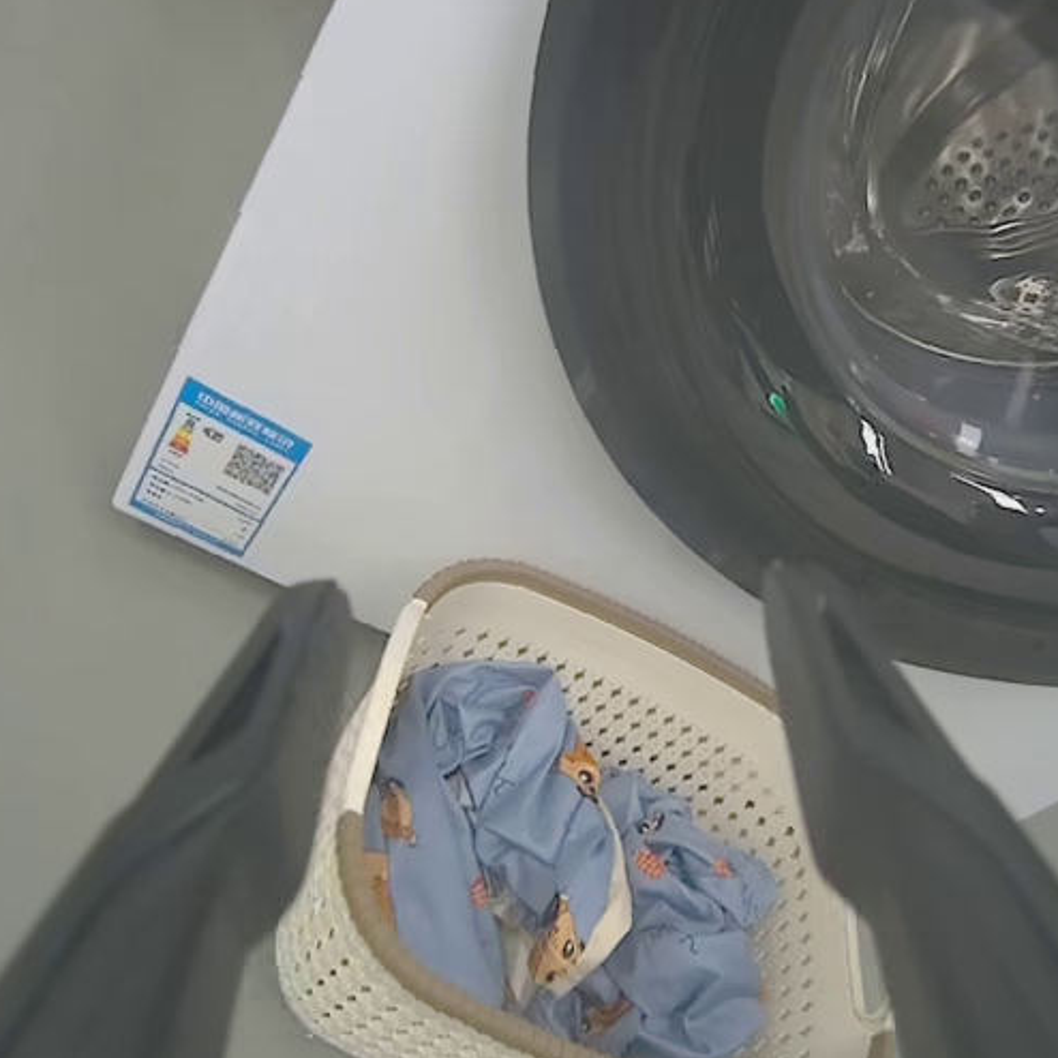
Query: 13 cm of clearance, enough for the blue sticker?
Result: yes
Query: Give the depth of the blue sticker relative to the camera. In centimeters, please. Reply in plain English.
Result: Maybe 52.1 cm.
